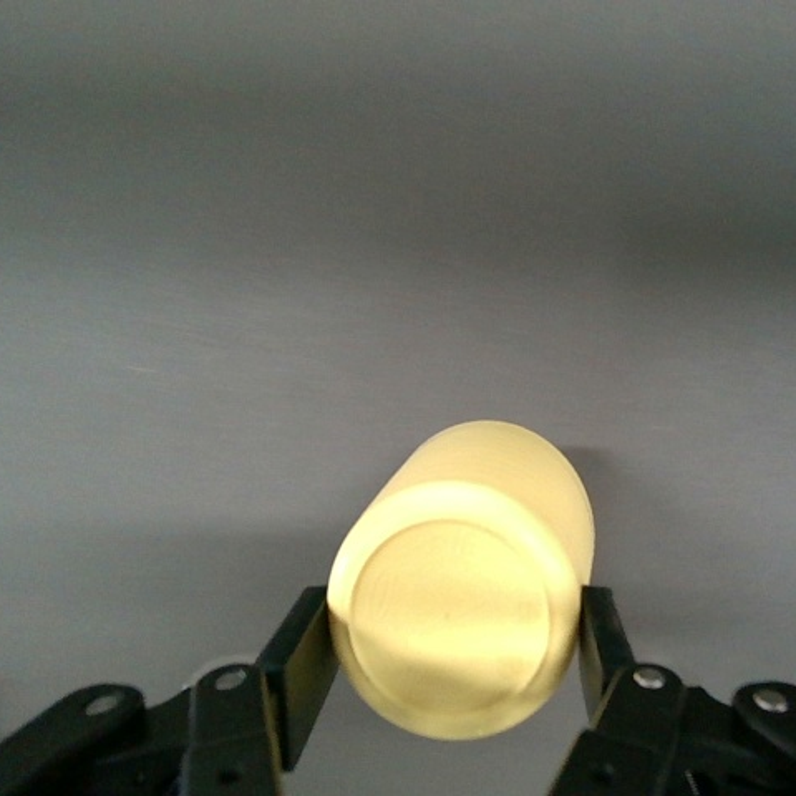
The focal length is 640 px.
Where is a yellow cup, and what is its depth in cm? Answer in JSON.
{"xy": [460, 572], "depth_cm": 14.1}
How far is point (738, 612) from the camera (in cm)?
25.3
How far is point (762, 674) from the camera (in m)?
0.25
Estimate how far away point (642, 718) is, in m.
0.10
